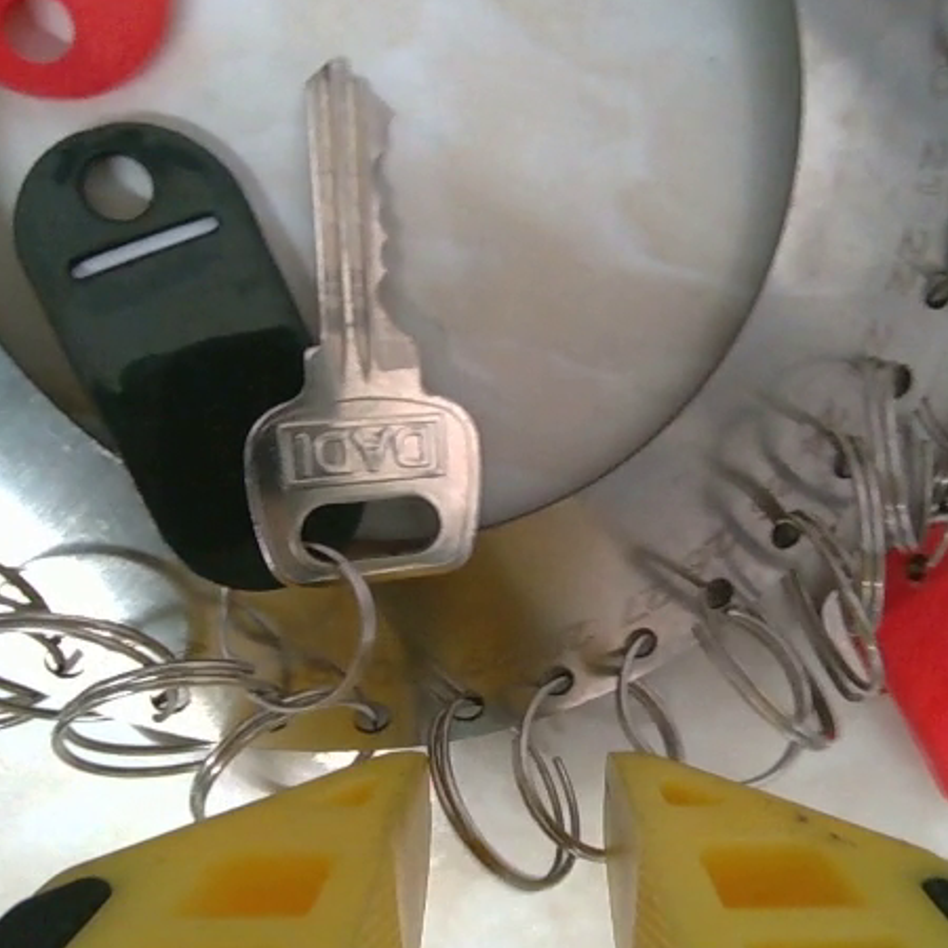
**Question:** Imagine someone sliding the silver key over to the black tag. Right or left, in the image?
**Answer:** Left.

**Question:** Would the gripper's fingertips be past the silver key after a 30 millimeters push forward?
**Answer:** Yes.

